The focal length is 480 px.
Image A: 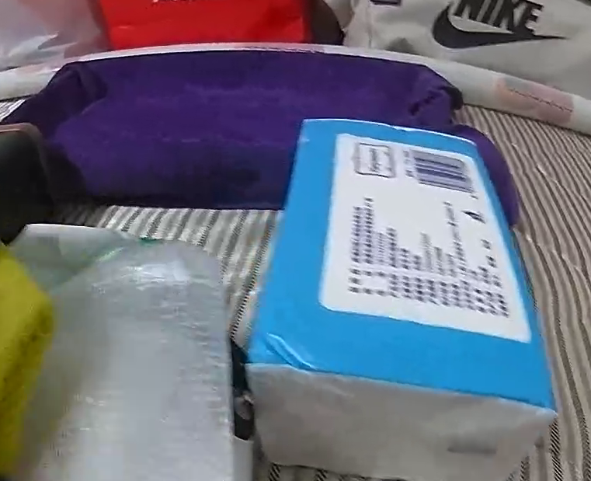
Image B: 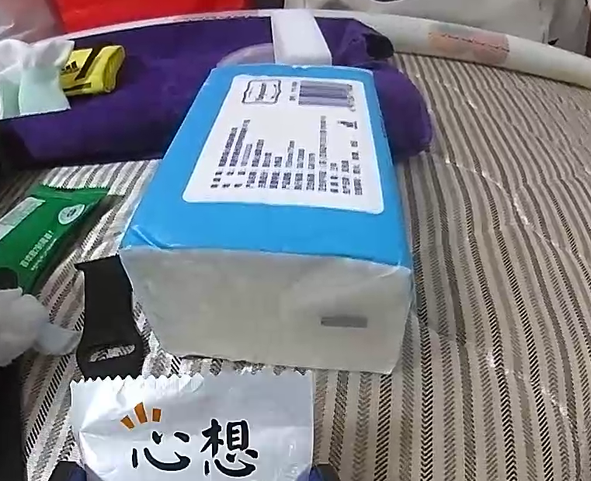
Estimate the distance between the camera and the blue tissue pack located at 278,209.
14.7 cm
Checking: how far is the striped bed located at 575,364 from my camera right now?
17.7 cm
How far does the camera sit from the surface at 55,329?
17.8 cm
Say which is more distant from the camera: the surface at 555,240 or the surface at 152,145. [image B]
the surface at 152,145
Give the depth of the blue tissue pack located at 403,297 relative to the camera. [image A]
13.9 cm
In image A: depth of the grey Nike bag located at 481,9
41.2 cm
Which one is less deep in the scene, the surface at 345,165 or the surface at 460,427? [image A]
the surface at 460,427
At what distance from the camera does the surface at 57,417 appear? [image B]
15.4 cm
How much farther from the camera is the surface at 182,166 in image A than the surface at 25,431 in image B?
11.4 cm
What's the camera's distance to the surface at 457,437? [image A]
12.7 cm
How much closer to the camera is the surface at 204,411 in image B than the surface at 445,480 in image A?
3.7 cm
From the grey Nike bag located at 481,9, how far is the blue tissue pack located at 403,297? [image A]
40.3 cm
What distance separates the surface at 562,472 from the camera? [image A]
15.4 cm
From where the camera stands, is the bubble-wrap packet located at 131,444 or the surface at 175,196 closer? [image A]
the bubble-wrap packet located at 131,444
